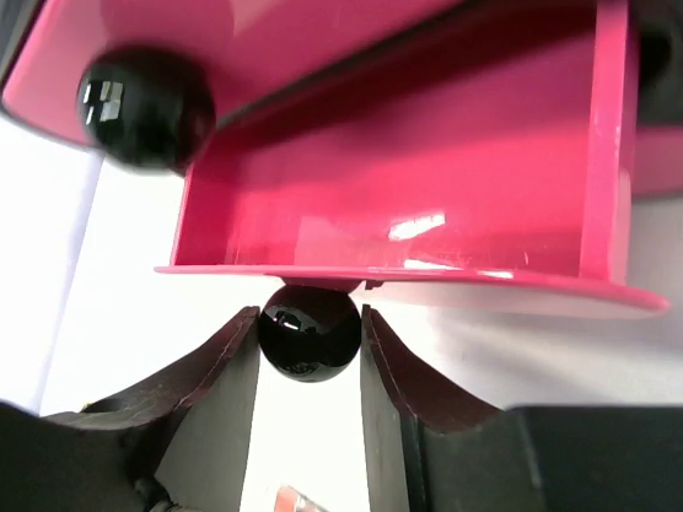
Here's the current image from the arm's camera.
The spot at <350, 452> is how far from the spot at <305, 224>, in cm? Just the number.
12.9

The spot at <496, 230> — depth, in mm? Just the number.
127

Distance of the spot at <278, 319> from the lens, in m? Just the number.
0.132

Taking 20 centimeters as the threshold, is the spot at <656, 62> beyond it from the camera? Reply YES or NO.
NO

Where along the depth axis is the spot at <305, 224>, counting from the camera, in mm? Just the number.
187

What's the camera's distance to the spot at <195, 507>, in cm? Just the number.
7.6

